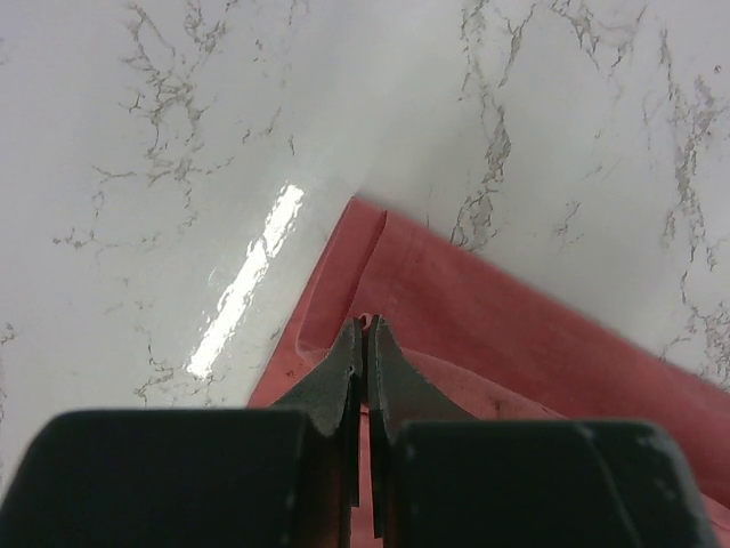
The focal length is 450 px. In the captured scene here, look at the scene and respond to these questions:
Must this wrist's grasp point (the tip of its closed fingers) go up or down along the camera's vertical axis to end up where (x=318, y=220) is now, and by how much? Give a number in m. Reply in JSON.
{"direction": "up", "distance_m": 0.045}

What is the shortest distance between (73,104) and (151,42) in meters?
0.046

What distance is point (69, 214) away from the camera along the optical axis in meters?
0.211

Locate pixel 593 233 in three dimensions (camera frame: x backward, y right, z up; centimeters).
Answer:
(-22.1, 11.0, 2.1)

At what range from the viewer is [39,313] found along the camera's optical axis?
0.719 feet

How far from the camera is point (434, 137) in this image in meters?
0.210

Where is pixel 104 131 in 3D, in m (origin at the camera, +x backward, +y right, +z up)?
(-0.204, -0.123, 0.067)

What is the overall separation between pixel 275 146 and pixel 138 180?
6.7 cm

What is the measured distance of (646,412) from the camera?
236 mm

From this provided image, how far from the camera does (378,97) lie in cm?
20.5

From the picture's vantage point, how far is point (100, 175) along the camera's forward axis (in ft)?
0.681

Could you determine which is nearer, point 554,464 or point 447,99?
point 554,464

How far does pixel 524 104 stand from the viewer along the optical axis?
20.8 centimetres

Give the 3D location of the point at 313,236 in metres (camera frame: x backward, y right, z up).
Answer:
(-0.217, -0.028, 0.019)

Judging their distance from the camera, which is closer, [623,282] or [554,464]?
[554,464]

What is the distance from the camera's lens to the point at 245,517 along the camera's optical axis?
2.9 cm

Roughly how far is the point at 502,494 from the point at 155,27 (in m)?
0.233

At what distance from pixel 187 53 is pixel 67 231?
4.00 inches

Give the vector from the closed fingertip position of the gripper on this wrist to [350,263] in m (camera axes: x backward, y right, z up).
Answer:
(-0.068, -0.008, 0.025)

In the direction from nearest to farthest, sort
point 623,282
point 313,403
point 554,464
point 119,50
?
point 554,464 < point 313,403 < point 119,50 < point 623,282

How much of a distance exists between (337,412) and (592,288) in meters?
0.192

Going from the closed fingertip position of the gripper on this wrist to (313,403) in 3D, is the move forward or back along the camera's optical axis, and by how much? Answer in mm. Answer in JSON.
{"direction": "back", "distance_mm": 68}

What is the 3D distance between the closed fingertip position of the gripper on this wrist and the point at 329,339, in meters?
0.075

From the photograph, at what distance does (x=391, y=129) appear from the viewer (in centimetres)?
20.8

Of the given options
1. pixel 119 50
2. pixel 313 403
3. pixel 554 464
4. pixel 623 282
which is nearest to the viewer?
pixel 554 464

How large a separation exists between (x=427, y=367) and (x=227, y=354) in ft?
0.331
